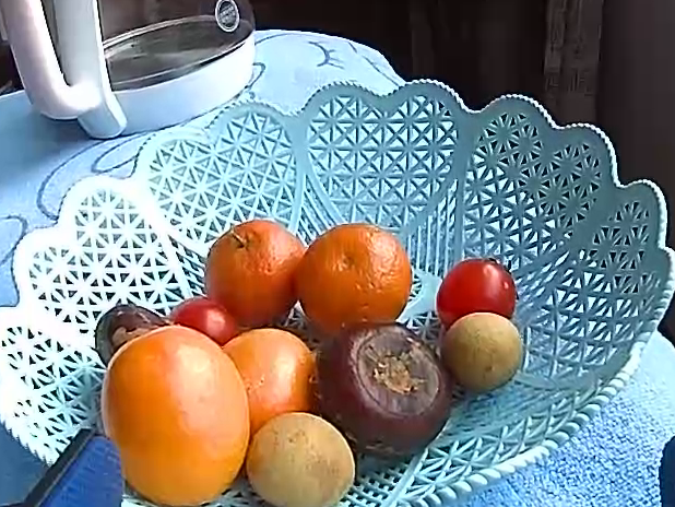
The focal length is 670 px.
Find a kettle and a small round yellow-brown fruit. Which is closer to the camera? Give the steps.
Kettle: pixel (140, 43), depth ≈ 40.1 cm
Small round yellow-brown fruit: pixel (297, 461), depth ≈ 15.5 cm
Compare the depths: 15.5 < 40.1
Answer: small round yellow-brown fruit
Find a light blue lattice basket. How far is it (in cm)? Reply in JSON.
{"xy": [510, 186], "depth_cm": 25.9}
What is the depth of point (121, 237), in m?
0.25
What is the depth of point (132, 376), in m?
0.15
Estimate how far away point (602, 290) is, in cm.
20.1
